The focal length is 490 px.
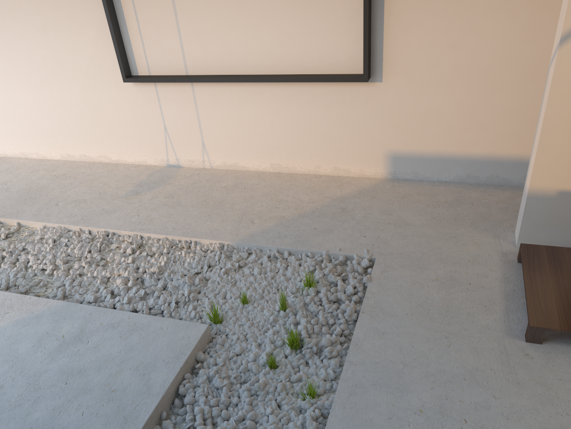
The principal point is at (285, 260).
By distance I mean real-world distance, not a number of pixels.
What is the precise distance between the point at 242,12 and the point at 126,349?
2437mm

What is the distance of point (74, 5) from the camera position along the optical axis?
3.80m

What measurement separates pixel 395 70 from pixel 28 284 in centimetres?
277

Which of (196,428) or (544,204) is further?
(544,204)

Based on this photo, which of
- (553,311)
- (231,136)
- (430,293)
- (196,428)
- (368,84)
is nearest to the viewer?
(196,428)

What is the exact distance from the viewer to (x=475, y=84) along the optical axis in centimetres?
323

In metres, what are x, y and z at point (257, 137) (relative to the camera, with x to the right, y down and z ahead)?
(-0.22, -0.99, 3.95)

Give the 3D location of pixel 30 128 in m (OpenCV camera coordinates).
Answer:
(-2.40, -1.25, 4.63)

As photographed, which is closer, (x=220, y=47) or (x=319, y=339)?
(x=319, y=339)

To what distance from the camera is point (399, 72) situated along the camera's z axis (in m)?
3.34

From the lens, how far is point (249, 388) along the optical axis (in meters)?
2.19

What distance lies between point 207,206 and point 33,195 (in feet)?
5.18

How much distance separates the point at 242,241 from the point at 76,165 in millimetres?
2277

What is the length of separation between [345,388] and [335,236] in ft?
4.11

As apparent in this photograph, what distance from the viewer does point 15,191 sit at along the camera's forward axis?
4.21m

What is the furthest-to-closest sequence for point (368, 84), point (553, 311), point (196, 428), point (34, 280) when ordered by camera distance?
point (368, 84), point (34, 280), point (553, 311), point (196, 428)

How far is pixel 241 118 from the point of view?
3.90 metres

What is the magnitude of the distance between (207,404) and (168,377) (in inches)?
8.7

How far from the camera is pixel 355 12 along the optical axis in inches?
126

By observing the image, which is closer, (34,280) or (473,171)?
(34,280)

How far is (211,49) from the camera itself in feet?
11.9

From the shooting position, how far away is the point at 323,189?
3.74 metres

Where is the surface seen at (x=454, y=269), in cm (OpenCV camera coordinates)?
(96, 5, 278)
